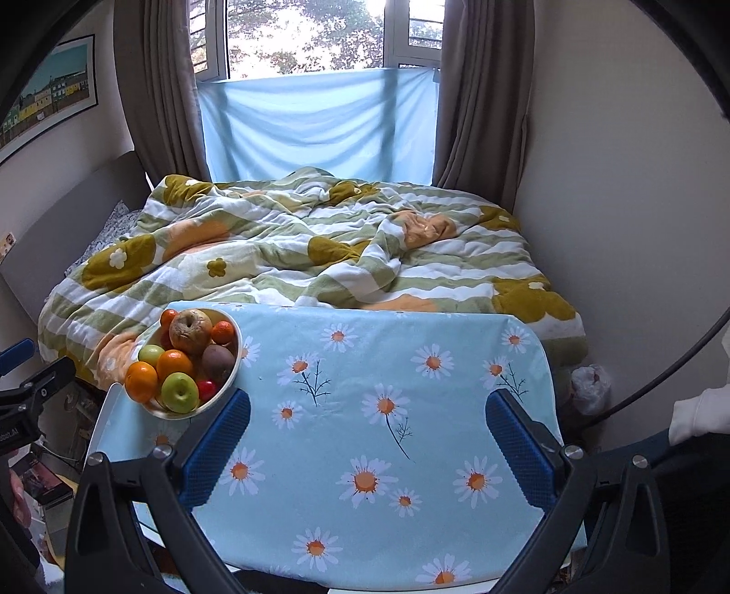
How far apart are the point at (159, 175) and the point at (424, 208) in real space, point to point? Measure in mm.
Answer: About 1506 millimetres
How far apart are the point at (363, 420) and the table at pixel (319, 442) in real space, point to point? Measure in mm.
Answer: About 63 millimetres
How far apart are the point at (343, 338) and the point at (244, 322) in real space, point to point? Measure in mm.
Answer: About 173 millimetres
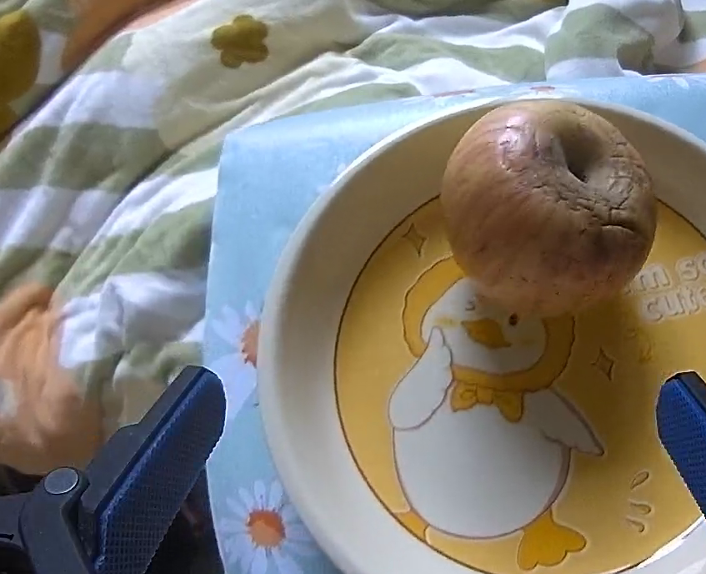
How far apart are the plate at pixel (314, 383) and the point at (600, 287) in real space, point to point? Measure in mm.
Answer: About 98 millimetres
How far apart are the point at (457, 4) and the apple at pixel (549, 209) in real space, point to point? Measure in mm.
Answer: About 512 millimetres
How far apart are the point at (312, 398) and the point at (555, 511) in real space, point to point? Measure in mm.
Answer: About 90 millimetres
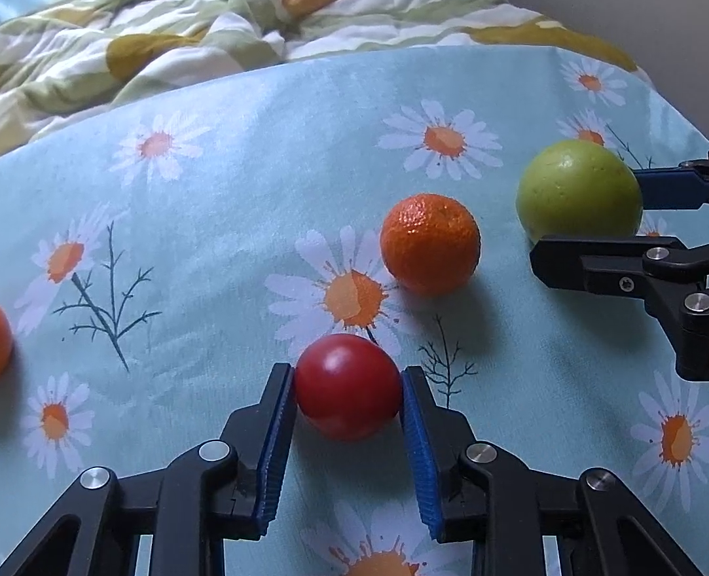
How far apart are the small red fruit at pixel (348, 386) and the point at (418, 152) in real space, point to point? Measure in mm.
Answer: About 123 millimetres
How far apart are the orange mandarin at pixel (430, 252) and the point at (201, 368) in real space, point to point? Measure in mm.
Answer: About 89 millimetres
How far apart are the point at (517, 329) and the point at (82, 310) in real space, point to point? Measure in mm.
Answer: About 176 millimetres
